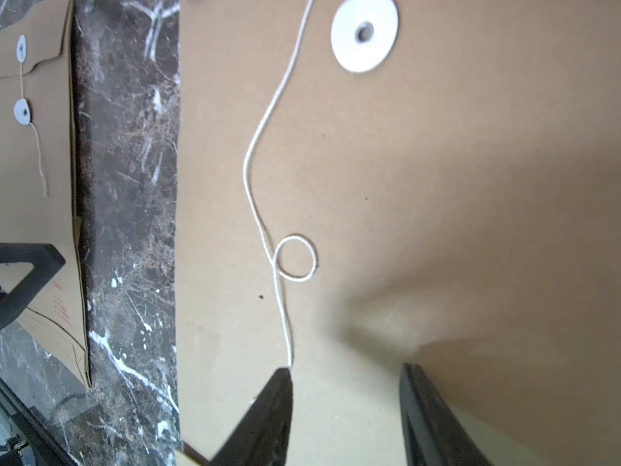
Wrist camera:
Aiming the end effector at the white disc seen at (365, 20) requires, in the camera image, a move up.
